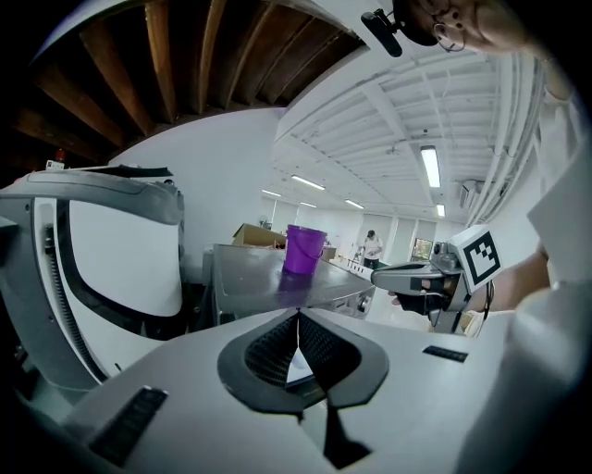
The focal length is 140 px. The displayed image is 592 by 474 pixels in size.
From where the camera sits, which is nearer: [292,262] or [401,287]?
[401,287]

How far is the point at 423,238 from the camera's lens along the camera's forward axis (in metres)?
4.282

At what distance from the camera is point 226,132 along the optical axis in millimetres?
1214

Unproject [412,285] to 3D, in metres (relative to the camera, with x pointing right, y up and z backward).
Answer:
(0.156, -0.065, -0.151)

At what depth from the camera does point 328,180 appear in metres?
4.073

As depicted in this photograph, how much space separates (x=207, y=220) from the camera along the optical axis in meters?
1.386

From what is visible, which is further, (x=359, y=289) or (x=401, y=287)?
(x=359, y=289)

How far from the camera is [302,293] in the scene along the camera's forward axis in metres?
0.362

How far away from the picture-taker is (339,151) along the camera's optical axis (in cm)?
246.5

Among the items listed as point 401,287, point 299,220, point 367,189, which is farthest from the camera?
point 299,220

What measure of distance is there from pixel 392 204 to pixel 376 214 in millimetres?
1508

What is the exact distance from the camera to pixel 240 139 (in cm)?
132.9

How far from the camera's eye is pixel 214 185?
4.346 ft

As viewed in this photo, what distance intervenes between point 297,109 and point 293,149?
1.135m

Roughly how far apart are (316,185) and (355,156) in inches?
69.89

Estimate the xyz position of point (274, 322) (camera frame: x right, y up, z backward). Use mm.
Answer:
(-15, -58, -86)

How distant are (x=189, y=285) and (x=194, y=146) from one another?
4.876 feet

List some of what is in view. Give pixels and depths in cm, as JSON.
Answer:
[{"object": "bucket", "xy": [302, 247], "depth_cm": 49.8}]
